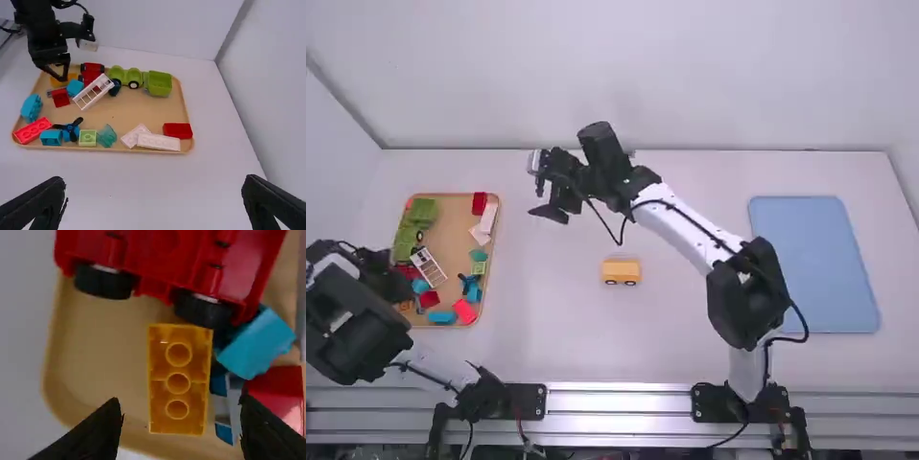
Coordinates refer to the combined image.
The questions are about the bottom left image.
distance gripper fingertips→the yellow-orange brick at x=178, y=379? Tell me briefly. The gap between the jaw tips and the yellow-orange brick at x=178, y=379 is about 0.024m.
